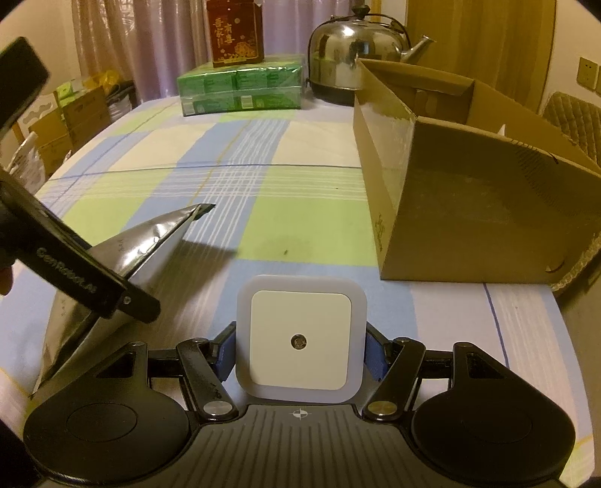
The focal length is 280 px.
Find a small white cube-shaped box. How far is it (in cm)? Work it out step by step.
Location: (299, 327)
Endpoints: (236, 336), (364, 341)
Size in the image = sqrt((364 - 236)^2 + (341 - 336)^2) = 128 px
Physical size: about 5.6 cm
Distance from the camera = focal length * physical size / size in the image = 280 * 5.6 / 128 = 12.2 cm
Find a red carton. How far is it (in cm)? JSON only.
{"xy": [226, 33], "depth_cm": 42.1}
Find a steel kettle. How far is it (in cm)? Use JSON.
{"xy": [343, 39], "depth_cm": 44.9}
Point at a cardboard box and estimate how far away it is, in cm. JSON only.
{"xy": [466, 202], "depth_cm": 15.2}
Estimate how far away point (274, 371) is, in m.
0.12
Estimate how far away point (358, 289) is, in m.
0.12
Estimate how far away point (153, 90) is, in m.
1.28
